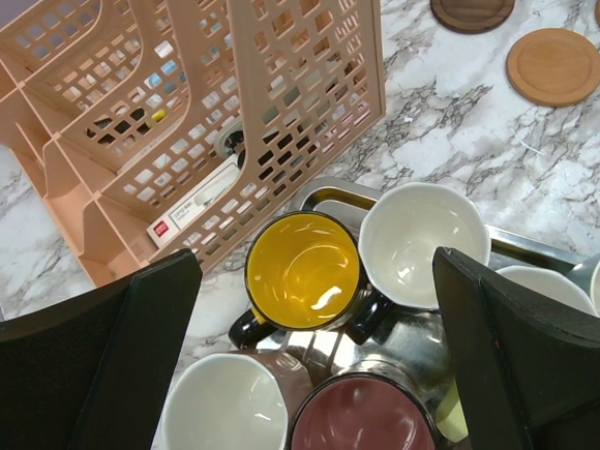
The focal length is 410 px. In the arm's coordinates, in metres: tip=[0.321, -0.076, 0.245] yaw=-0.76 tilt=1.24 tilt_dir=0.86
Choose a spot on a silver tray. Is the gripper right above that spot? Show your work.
Silver tray: pixel (337, 193)
Where the gripper would land: (355, 305)
Error right in the image ≈ -0.022 m
Error up in the image ≈ 0.116 m
Image right, in the arm's axes = (cos(yaw), sin(yaw)) = (cos(-0.76), sin(-0.76)) = (0.725, -0.689)
Image up, in the arm's axes = (-sin(yaw), cos(yaw)) = (0.689, 0.725)
Move = error right * image right + error up * image up = -0.022 * (0.725, -0.689) + 0.116 * (0.689, 0.725) = (0.064, 0.099) m
Goal = tip + move = (0.321, -0.076) + (0.064, 0.099) = (0.385, 0.023) m
Distance to move = sqrt(0.064^2 + 0.099^2) = 0.118 m
Lined up (within 0.02 m)? 0.118 >= 0.02, so no
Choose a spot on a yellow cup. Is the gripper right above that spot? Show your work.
Yellow cup: pixel (302, 283)
Where the gripper would land: (355, 305)
Error right in the image ≈ -0.055 m
Error up in the image ≈ 0.029 m
Image right, in the arm's axes = (cos(yaw), sin(yaw)) = (cos(-0.76), sin(-0.76)) = (0.725, -0.689)
Image up, in the arm's axes = (-sin(yaw), cos(yaw)) = (0.689, 0.725)
Move = error right * image right + error up * image up = -0.055 * (0.725, -0.689) + 0.029 * (0.689, 0.725) = (-0.020, 0.059) m
Goal = tip + move = (0.321, -0.076) + (-0.020, 0.059) = (0.301, -0.017) m
Distance to move = sqrt((-0.020)^2 + 0.059^2) = 0.062 m
Lined up (within 0.02 m)? 0.062 >= 0.02, so no
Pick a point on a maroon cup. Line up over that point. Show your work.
Maroon cup: pixel (362, 425)
Where the gripper would land: (355, 305)
Error right in the image ≈ 0.002 m
Error up in the image ≈ -0.075 m
Image right, in the arm's axes = (cos(yaw), sin(yaw)) = (cos(-0.76), sin(-0.76)) = (0.725, -0.689)
Image up, in the arm's axes = (-sin(yaw), cos(yaw)) = (0.689, 0.725)
Move = error right * image right + error up * image up = 0.002 * (0.725, -0.689) + (-0.075) * (0.689, 0.725) = (-0.050, -0.056) m
Goal = tip + move = (0.321, -0.076) + (-0.050, -0.056) = (0.271, -0.132) m
Distance to move = sqrt((-0.050)^2 + (-0.056)^2) = 0.075 m
Lined up to begin with (within 0.02 m)? 0.075 >= 0.02, so no
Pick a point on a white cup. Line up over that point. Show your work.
White cup: pixel (424, 243)
Where the gripper would land: (355, 305)
Error right in the image ≈ 0.051 m
Error up in the image ≈ 0.041 m
Image right, in the arm's axes = (cos(yaw), sin(yaw)) = (cos(-0.76), sin(-0.76)) = (0.725, -0.689)
Image up, in the arm's axes = (-sin(yaw), cos(yaw)) = (0.689, 0.725)
Move = error right * image right + error up * image up = 0.051 * (0.725, -0.689) + 0.041 * (0.689, 0.725) = (0.065, -0.005) m
Goal = tip + move = (0.321, -0.076) + (0.065, -0.005) = (0.386, -0.081) m
Distance to move = sqrt(0.065^2 + (-0.005)^2) = 0.065 m
Lined up to begin with (within 0.02 m)? 0.065 >= 0.02, so no
